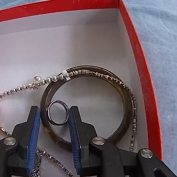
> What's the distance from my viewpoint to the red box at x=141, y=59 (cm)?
Roughly 11.3 cm from the viewpoint.
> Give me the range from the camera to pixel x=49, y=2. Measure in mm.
I'd estimate 149 mm.
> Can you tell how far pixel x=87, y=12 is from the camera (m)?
That's 0.161 m.
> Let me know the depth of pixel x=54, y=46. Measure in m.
Around 0.165 m.
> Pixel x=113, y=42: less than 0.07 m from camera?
Nope
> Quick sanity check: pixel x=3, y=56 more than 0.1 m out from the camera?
Yep
